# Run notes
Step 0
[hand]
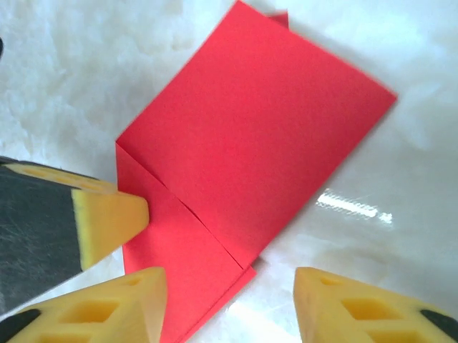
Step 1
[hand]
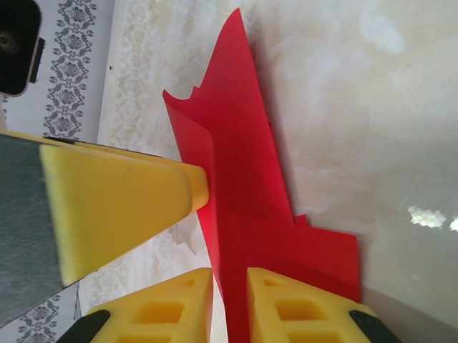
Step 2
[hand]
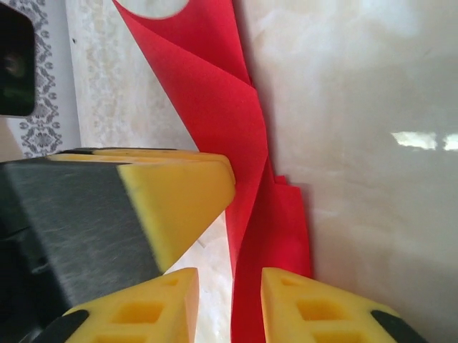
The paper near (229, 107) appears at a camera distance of 11.5 centimeters.
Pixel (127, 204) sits 8.3 centimeters from the camera.
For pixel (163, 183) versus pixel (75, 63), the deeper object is pixel (75, 63).
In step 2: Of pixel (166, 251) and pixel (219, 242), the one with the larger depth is pixel (219, 242).
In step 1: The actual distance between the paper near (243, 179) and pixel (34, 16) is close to 10.3 centimeters.
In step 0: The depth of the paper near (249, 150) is 13.8 centimeters.
